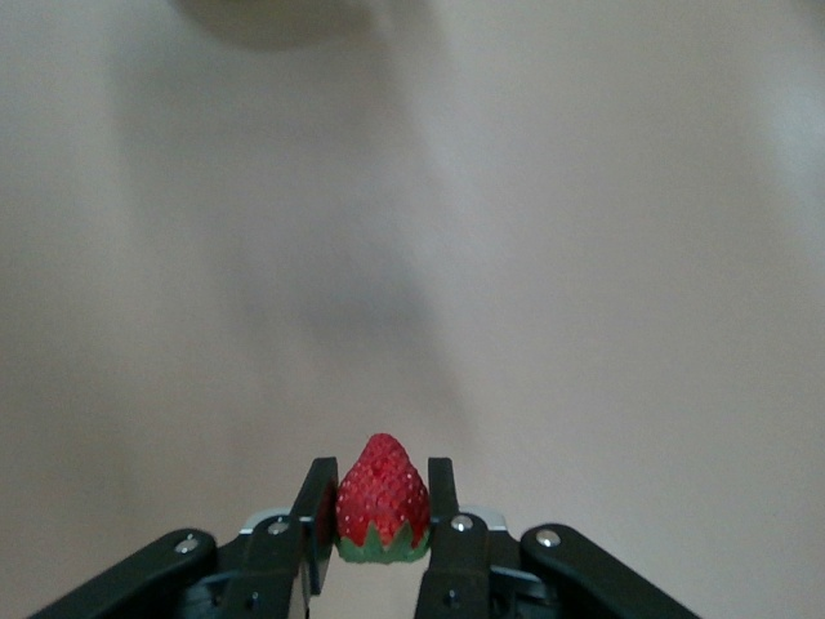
Can I get the width of the strawberry @ (x=383, y=515)? Reply in plain English.
A gripper closing on the strawberry @ (x=383, y=515) needs an opening of about 2.6 cm.
The length of the strawberry @ (x=383, y=515) is what? Reply in plain English.
Measured end to end, the strawberry @ (x=383, y=515) is approximately 3.8 cm.
